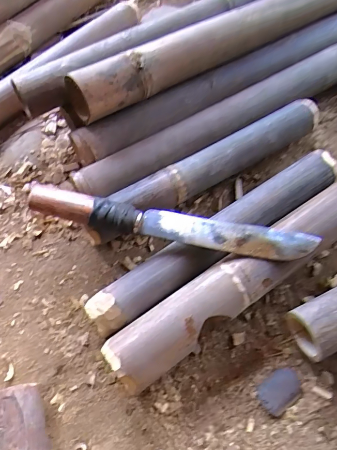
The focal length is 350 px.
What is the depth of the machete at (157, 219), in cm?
42.6
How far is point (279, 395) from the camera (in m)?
0.399
